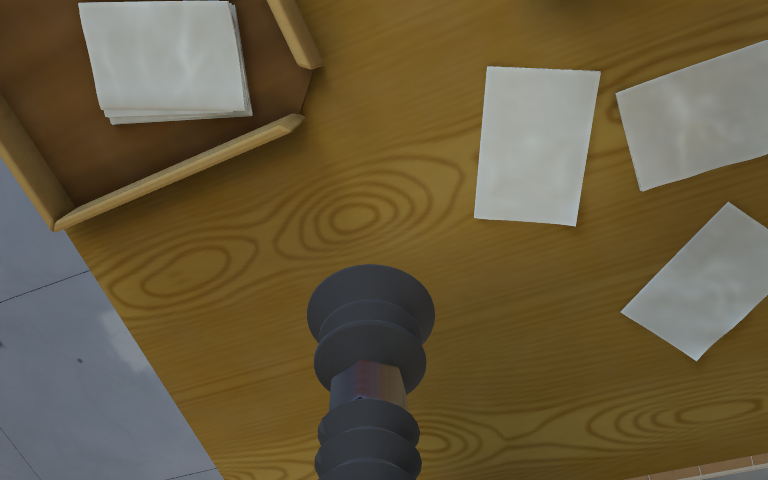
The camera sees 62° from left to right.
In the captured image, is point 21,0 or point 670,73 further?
point 21,0

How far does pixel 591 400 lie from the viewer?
1.616 ft

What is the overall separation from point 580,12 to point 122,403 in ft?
5.024

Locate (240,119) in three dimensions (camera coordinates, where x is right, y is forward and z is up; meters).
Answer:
(-0.097, 0.430, 0.082)

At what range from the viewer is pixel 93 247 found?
1.628 ft

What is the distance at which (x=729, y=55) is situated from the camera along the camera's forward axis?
37.6 cm

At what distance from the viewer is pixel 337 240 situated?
0.464m

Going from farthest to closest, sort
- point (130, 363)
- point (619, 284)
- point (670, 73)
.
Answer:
point (130, 363) > point (619, 284) > point (670, 73)

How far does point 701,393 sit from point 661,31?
0.883 ft

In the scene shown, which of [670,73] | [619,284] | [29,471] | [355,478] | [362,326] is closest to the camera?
[355,478]

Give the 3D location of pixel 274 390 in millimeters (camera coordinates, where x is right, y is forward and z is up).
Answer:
(-92, 532, -126)

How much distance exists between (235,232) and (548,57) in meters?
0.251

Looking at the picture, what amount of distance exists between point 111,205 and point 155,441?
4.466 ft

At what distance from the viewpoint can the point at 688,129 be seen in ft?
1.295

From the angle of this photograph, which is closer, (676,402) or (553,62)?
(553,62)

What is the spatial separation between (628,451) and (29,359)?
59.42 inches

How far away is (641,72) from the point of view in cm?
38.7

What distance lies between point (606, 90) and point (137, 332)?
0.404m

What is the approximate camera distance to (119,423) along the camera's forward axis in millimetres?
1616

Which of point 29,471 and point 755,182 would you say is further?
point 29,471

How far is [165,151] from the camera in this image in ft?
1.469

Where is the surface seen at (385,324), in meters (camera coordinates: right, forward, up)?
(0.000, 0.108, -0.014)

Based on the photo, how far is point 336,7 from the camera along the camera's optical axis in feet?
1.298
